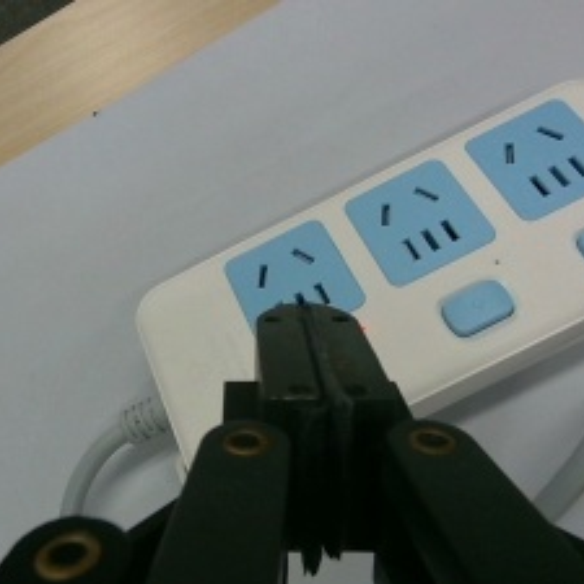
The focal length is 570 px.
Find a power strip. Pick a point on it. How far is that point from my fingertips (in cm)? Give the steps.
Where the fingertips would meet: pixel (304, 349), depth ≈ 11.4 cm
Power strip: pixel (535, 221), depth ≈ 15.9 cm
Forward = object depth - fingertip depth = 15.9 - 11.4 = 4.5 cm
Right of the fingertips ≈ 6.9 cm
Down from the fingertips ≈ -3.3 cm
Distance = sqrt(forward^2 + right^2 + down^2) = sqrt(4.5^2 + 6.9^2 + (-3.3)^2) = 8.9 cm
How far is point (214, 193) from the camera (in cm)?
22.2
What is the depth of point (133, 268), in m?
0.219
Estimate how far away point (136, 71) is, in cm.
27.8
